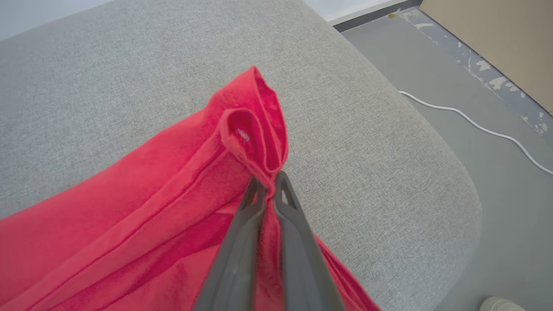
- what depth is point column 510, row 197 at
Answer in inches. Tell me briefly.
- Point column 510, row 197 has a depth from the camera of 19.4 inches.
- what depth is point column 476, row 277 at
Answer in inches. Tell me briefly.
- Point column 476, row 277 has a depth from the camera of 17.1 inches.
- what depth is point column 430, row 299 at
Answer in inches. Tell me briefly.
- Point column 430, row 299 has a depth from the camera of 6.0 inches.
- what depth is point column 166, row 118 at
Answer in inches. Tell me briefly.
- Point column 166, row 118 has a depth from the camera of 7.0 inches.
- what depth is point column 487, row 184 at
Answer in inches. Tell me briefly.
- Point column 487, row 184 has a depth from the camera of 20.0 inches.
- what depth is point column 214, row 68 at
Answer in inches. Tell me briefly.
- Point column 214, row 68 has a depth from the camera of 8.1 inches.
